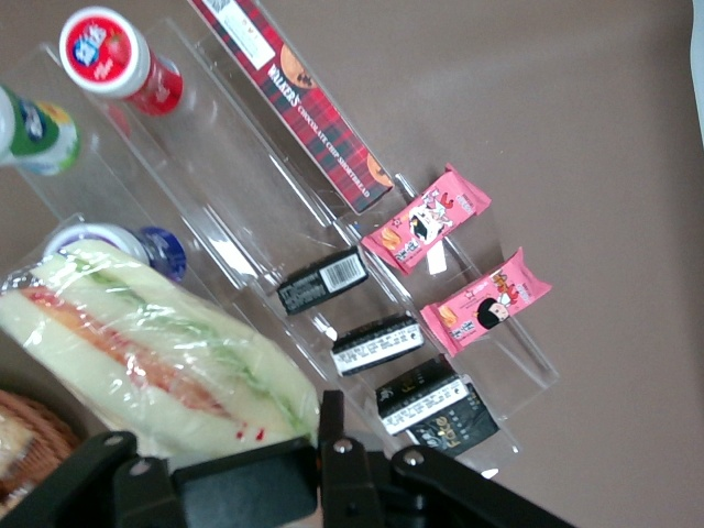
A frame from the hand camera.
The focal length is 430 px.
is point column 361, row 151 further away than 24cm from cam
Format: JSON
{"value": true}
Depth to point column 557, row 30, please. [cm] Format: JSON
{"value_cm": 45.9}
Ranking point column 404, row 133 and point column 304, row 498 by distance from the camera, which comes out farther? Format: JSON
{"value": "point column 404, row 133"}
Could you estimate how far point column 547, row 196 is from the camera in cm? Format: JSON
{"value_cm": 47.4}
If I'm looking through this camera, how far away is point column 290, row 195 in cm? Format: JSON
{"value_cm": 45.9}
